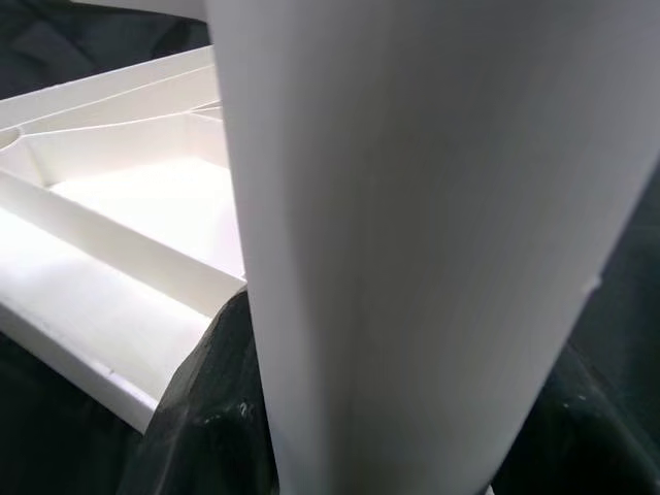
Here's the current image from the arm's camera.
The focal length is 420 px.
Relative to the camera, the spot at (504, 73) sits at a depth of 4 cm.
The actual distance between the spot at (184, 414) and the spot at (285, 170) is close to 4 cm.
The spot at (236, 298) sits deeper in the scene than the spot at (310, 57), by 3 cm.
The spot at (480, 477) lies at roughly 6 cm from the camera.
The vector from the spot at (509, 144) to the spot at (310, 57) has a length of 2 cm.
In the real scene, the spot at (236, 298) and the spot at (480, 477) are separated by 5 cm, point to point.
